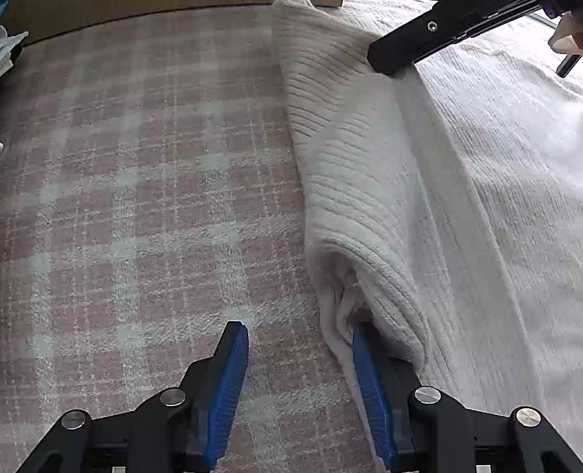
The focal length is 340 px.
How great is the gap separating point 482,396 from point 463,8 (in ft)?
0.580

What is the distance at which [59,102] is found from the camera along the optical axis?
6.50 inches

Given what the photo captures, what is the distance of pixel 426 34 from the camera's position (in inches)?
5.37

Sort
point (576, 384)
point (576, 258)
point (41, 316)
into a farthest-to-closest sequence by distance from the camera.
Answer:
1. point (576, 258)
2. point (576, 384)
3. point (41, 316)

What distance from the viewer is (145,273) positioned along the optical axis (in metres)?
0.134

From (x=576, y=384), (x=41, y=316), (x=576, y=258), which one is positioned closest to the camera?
(x=41, y=316)

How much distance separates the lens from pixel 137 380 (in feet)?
0.380

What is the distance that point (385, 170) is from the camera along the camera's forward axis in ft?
0.416

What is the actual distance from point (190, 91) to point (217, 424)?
17.2 centimetres

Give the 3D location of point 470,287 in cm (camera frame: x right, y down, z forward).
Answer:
(8.2, 2.4, 14.1)

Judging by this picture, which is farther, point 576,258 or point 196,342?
point 576,258

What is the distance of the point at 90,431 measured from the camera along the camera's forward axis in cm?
6.3

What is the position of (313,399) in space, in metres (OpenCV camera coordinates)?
(0.008, 0.064, 0.124)

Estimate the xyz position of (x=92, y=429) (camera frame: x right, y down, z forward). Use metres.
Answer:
(-0.050, 0.048, 0.065)

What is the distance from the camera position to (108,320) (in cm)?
12.3

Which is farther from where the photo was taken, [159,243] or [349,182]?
[159,243]

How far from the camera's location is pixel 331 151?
0.132 meters

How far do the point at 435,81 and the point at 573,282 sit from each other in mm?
174

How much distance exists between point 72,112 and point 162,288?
125 mm

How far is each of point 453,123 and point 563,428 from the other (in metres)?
0.208

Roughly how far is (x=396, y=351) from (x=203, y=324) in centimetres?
7.4

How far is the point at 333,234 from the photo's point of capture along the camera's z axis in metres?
0.106

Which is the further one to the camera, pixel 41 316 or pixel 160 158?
pixel 160 158
